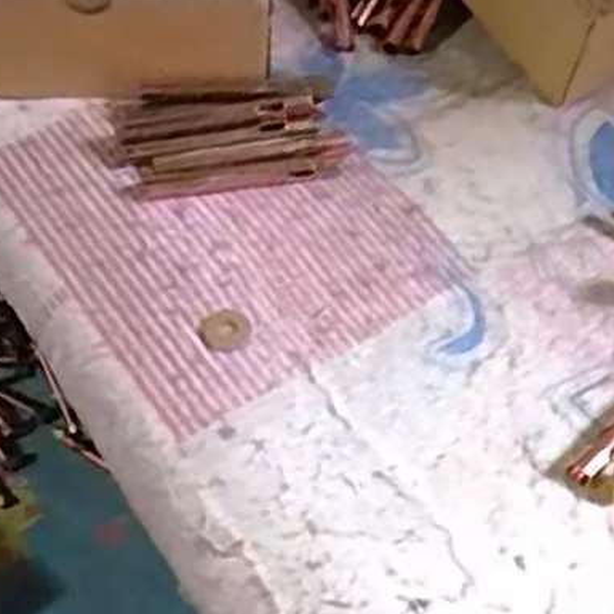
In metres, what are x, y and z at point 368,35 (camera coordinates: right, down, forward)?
(0.037, -0.163, 0.585)

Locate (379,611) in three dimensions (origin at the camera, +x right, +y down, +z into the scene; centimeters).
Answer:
(2.8, 11.6, 36.4)

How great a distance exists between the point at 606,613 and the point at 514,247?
18.9 centimetres

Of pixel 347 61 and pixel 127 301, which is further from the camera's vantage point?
pixel 347 61

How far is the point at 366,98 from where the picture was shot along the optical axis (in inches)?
21.70

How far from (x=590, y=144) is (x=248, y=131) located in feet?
0.623

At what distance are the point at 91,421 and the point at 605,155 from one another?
0.309m

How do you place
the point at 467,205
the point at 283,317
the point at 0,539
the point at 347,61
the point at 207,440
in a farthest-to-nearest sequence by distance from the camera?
1. the point at 0,539
2. the point at 347,61
3. the point at 467,205
4. the point at 283,317
5. the point at 207,440

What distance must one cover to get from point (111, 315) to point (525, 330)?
0.641ft

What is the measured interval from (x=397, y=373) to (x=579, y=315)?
0.326ft

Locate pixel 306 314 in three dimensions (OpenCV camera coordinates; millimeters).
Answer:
(0, 3, 454)

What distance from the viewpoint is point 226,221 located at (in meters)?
0.474

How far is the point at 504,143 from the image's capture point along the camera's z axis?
0.527m

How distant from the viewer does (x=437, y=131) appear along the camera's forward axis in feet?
1.748

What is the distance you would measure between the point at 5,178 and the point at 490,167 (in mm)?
252

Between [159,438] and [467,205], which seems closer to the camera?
[159,438]

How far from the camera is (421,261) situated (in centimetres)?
47.9

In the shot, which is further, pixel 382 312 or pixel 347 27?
pixel 347 27

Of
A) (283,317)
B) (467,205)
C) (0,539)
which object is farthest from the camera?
(0,539)

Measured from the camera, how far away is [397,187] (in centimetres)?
50.2

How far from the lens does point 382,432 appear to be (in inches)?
16.47

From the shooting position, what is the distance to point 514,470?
41.0 cm

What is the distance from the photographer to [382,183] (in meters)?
0.502
